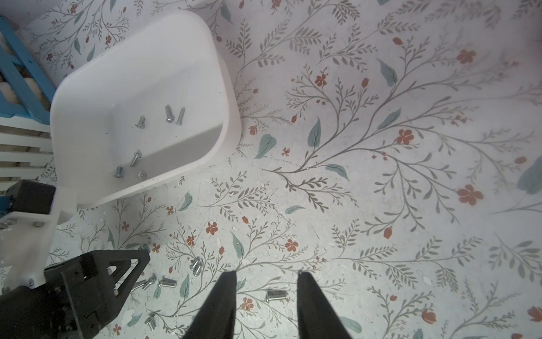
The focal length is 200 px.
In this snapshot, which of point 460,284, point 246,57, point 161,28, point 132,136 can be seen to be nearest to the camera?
point 460,284

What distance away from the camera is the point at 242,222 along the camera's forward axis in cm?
25.8

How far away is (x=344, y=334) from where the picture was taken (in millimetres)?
63

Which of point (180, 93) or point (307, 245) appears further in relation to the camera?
point (180, 93)

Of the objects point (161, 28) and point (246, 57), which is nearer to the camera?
point (161, 28)

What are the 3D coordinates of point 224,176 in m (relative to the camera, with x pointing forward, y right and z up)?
(0.267, -0.061, -0.009)

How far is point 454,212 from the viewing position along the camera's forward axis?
0.672 ft

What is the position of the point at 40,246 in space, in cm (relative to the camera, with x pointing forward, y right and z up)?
(18.8, -21.9, -6.9)

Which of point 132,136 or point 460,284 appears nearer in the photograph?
point 460,284

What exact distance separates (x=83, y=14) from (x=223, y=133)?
389 millimetres

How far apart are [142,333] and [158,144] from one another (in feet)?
0.83

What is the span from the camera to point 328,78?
0.24 m

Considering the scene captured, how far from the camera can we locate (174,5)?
0.982 ft

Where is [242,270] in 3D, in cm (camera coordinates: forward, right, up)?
(25.5, -3.6, -11.8)

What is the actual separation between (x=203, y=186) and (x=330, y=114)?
0.598 ft

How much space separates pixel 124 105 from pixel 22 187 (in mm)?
163

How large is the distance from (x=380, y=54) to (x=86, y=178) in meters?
0.40

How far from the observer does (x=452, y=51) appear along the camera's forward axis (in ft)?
0.69

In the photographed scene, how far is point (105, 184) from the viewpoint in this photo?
29.5cm

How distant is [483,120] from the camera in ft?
0.66

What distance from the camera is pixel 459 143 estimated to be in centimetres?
20.6

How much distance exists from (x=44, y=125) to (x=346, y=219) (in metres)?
0.45

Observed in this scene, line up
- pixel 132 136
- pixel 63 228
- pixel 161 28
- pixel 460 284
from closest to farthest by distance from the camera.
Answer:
pixel 460 284 → pixel 161 28 → pixel 132 136 → pixel 63 228
